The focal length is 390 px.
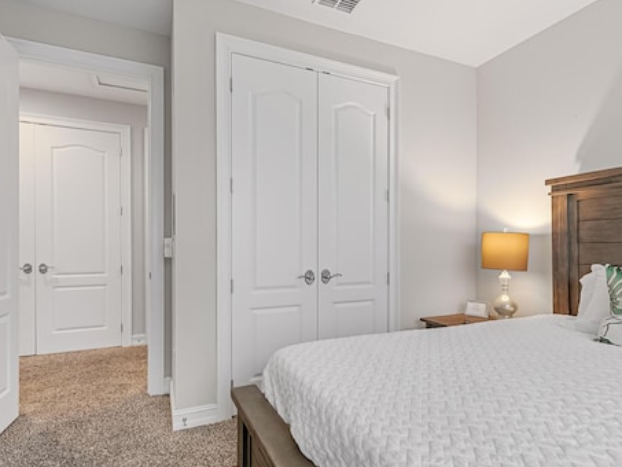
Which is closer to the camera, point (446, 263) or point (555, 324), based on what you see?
point (555, 324)

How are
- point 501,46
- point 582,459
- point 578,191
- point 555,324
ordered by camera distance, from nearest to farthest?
point 582,459
point 555,324
point 578,191
point 501,46

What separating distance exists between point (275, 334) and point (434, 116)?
2.21 m

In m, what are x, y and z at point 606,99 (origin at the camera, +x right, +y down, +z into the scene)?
(1.84, -0.83, 2.44)

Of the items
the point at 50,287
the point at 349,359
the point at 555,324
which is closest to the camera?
the point at 349,359

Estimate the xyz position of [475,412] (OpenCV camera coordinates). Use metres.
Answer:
(0.41, 0.45, 0.95)

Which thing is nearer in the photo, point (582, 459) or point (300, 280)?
point (582, 459)

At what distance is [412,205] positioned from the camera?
124 inches

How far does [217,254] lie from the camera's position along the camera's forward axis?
7.96ft

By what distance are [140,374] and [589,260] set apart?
136 inches

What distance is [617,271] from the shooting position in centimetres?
182

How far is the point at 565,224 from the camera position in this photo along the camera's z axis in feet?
8.37

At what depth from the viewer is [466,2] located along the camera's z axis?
259 cm

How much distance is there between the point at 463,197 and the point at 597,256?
1.18 meters

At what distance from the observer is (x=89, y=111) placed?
412 cm

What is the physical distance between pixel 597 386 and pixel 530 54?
2.70 metres

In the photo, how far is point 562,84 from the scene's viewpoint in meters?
2.71

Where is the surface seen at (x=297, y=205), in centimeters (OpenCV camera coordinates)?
(-9, -19, 268)

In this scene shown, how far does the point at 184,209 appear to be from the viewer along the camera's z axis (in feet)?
7.72

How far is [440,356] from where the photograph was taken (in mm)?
1464

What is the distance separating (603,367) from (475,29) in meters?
2.53

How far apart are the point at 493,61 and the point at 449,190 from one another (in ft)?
3.70

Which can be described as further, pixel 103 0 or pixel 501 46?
pixel 501 46
